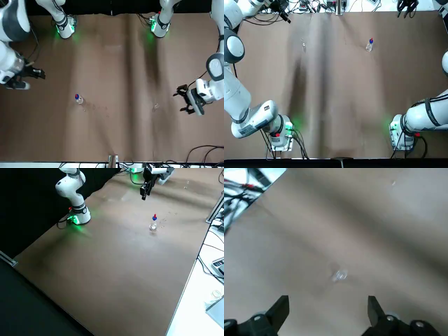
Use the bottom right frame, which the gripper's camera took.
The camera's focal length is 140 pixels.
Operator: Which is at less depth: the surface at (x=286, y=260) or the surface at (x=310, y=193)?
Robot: The surface at (x=286, y=260).
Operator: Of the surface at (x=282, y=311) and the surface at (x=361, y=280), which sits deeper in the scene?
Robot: The surface at (x=361, y=280).
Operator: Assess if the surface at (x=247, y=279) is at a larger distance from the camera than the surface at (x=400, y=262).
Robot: No.
